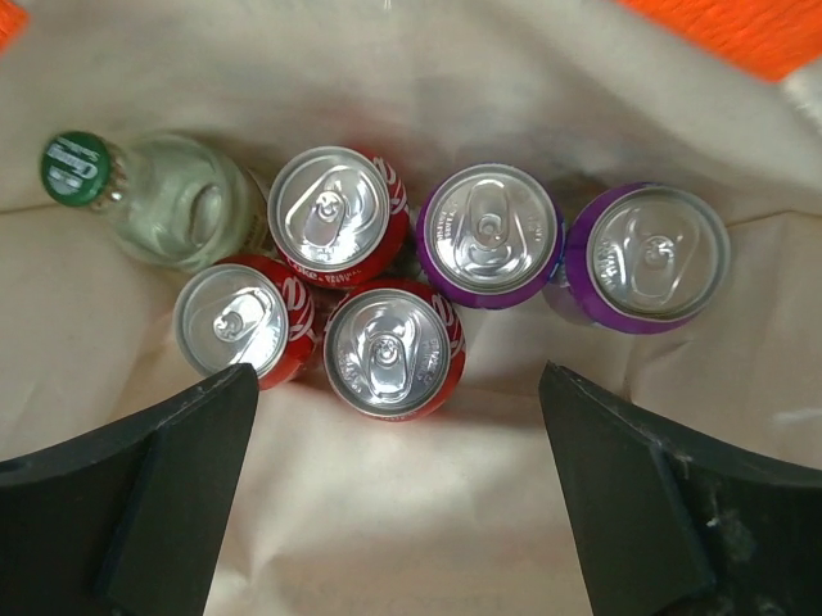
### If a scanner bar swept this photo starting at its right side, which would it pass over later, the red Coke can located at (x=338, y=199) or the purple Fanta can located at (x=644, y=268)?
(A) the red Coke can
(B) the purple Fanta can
(A)

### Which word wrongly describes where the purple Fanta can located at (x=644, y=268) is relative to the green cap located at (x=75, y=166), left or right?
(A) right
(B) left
(B)

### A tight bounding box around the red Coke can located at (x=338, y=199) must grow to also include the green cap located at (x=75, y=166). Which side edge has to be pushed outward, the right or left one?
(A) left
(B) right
(A)

